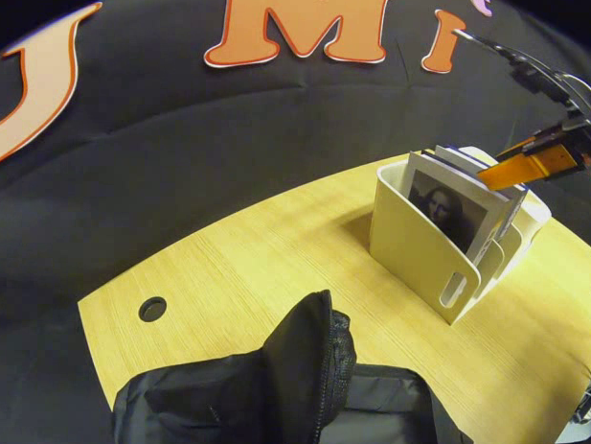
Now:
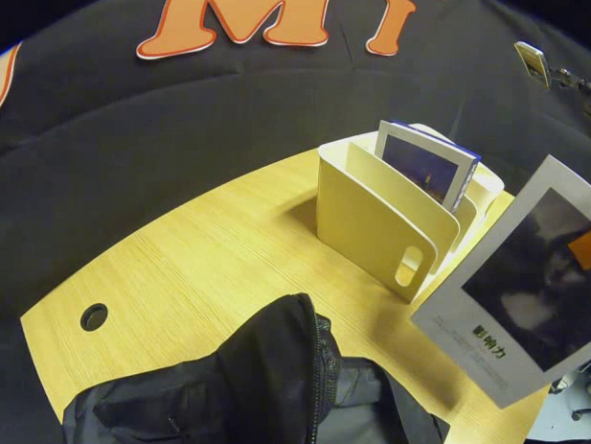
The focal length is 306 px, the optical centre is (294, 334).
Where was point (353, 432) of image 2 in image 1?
[388, 438]
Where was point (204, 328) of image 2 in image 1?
[257, 329]
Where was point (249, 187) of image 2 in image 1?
[307, 198]
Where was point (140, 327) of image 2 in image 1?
[196, 322]
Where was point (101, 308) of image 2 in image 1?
[159, 301]
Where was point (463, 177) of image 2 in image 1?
[508, 207]
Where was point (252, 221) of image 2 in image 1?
[308, 231]
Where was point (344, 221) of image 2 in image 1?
[395, 240]
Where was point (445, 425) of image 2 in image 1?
[469, 440]
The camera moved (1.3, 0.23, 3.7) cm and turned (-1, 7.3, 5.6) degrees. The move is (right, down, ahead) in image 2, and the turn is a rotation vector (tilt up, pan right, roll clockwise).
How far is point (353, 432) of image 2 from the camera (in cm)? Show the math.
Same point in image 1: (388, 438)
Lens distortion: too large to triangulate
Depth ≈ 36.5 cm
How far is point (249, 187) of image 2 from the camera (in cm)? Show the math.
Same point in image 1: (307, 198)
Lens distortion: too large to triangulate
Depth ≈ 62.8 cm
